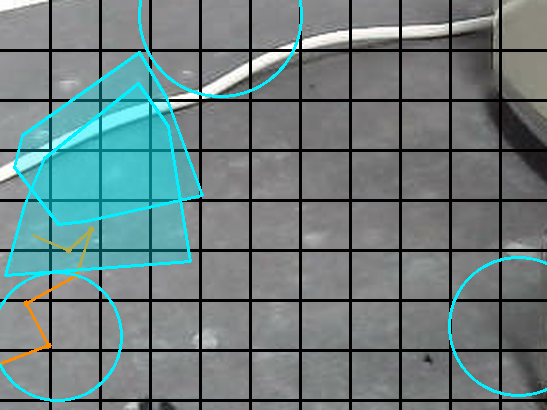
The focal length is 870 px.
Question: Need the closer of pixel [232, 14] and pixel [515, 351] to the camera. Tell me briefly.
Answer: Of pixel [232, 14] and pixel [515, 351], the shallower in depth is pixel [515, 351].

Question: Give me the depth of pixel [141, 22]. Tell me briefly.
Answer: The distance from the camera to pixel [141, 22] is 24.9 in.

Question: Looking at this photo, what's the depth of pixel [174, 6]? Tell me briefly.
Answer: Looking through the camera, pixel [174, 6] is about 25.6 in away.

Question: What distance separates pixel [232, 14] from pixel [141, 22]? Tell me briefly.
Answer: Pixel [141, 22] lies at a distance from pixel [232, 14] of about 2.7 in.

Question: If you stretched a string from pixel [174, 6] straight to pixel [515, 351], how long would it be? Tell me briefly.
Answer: Measured point to point, pixel [174, 6] and pixel [515, 351] are 16.9 in apart.

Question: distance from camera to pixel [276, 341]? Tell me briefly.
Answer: Relative to the camera, pixel [276, 341] sits at a depth of 12.5 in.

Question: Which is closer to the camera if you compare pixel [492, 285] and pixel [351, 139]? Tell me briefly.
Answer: In the depth comparison of pixel [492, 285] and pixel [351, 139], the closer one is pixel [492, 285].

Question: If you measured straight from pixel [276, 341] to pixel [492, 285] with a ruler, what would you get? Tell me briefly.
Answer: Going straight from pixel [276, 341] to pixel [492, 285] covers 3.2 in.

